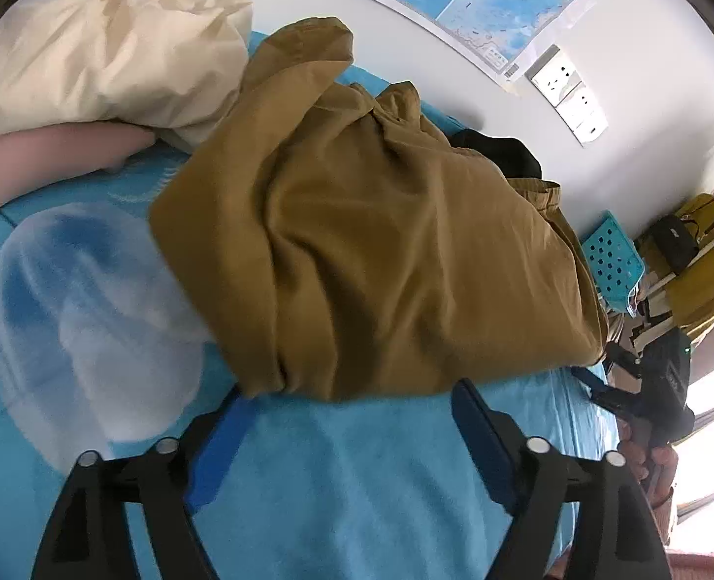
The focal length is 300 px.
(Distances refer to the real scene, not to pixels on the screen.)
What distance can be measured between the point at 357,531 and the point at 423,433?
63 millimetres

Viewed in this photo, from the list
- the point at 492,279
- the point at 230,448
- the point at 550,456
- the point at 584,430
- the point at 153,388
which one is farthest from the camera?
the point at 584,430

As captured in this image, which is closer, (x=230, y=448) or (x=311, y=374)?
(x=230, y=448)

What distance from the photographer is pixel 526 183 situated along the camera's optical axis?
0.337 metres

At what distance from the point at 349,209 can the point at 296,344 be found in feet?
0.182

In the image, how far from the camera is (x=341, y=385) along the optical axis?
0.404 feet

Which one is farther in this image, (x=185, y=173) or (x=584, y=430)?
(x=584, y=430)

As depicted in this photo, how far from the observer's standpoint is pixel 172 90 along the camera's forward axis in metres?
0.110

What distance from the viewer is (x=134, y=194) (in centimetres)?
13.5

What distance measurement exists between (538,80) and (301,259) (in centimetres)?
49.9

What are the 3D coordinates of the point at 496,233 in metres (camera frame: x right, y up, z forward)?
(0.079, 0.033, 0.158)

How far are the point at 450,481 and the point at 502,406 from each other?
7.6cm

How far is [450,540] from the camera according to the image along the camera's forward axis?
116 mm

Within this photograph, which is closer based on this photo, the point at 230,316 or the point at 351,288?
the point at 230,316

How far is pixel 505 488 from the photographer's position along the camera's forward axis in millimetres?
61

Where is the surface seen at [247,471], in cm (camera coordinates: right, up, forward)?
(-4.3, -7.2, 10.0)

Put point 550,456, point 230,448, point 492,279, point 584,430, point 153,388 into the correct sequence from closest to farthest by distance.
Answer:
point 550,456 → point 230,448 → point 153,388 → point 492,279 → point 584,430

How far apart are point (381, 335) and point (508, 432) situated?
5.9 centimetres

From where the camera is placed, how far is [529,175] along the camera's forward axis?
0.363 m

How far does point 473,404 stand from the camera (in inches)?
3.56

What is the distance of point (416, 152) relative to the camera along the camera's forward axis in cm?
14.3

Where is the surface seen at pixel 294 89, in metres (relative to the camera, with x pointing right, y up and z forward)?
(-0.026, 0.087, 0.108)

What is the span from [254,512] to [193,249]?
10.2 centimetres
